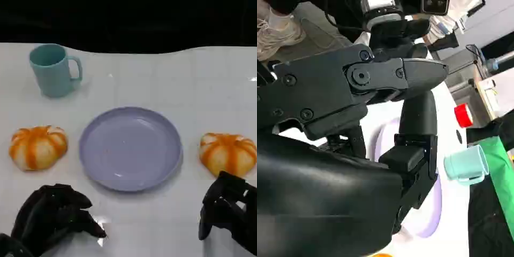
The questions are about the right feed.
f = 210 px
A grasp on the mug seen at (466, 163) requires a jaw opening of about 4 in.
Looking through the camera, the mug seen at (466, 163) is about 21 in away.
